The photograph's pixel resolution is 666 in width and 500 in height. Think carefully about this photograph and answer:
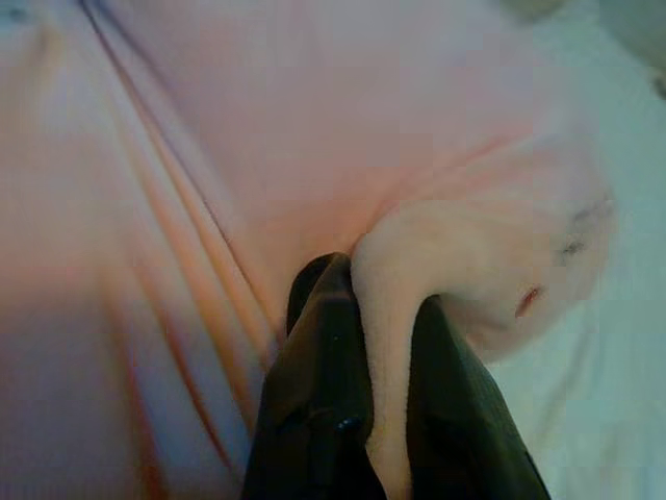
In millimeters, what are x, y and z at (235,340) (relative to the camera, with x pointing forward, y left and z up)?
(90, 21, -19)

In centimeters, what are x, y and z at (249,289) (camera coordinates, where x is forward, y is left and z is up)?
(9.7, 1.9, -0.9)

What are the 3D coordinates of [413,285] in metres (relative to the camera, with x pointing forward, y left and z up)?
(0.073, -0.014, -0.006)

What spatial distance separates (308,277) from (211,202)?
0.121ft

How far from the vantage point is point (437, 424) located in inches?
2.21

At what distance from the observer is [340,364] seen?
0.059 m

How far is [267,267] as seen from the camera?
102 mm

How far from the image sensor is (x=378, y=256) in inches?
3.03

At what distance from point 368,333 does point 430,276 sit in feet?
0.061

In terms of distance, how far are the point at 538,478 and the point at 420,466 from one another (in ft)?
0.050

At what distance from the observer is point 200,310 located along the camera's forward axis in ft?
0.297

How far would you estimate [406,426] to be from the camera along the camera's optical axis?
0.061 m

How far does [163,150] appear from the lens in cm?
10.5

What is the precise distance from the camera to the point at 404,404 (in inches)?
2.41

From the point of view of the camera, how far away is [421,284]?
74mm
